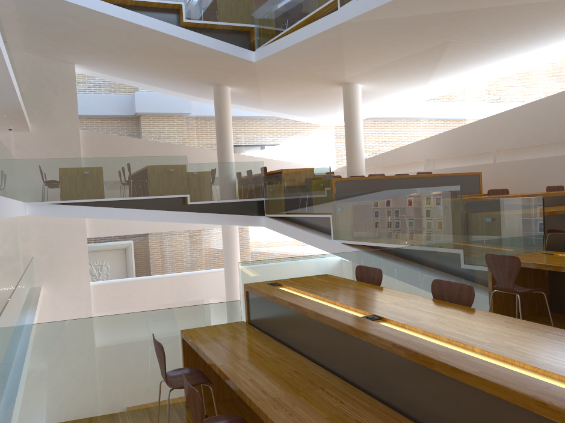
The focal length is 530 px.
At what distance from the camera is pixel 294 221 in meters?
10.5

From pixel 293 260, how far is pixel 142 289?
10.9 m

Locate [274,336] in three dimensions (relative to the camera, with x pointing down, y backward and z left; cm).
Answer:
(89, -378, 6)

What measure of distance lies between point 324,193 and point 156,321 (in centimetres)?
527

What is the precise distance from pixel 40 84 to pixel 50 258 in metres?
4.41

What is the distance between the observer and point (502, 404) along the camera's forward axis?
1814 millimetres

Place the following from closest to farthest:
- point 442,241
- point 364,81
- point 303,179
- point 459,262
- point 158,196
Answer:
point 459,262
point 442,241
point 303,179
point 158,196
point 364,81

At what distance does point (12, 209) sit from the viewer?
21.2 ft

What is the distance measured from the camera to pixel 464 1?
723cm

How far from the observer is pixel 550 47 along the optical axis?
9286mm

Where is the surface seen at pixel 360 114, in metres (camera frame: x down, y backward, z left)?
(-2.23, -12.31, -1.78)

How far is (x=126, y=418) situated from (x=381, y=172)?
467 inches

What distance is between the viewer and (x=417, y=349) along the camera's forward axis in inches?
88.8

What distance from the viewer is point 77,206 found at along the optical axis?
32.0 feet

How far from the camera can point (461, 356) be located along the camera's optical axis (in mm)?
2125

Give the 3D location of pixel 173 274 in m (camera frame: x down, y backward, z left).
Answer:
(1.80, -15.10, 3.09)

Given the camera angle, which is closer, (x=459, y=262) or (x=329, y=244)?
(x=459, y=262)

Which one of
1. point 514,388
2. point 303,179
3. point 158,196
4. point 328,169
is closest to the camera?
point 514,388

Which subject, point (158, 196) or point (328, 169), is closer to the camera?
point (328, 169)

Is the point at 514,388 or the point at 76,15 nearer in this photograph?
the point at 514,388

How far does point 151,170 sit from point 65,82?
5.23 metres

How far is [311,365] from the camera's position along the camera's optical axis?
310 cm

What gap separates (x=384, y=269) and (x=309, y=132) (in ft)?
40.4
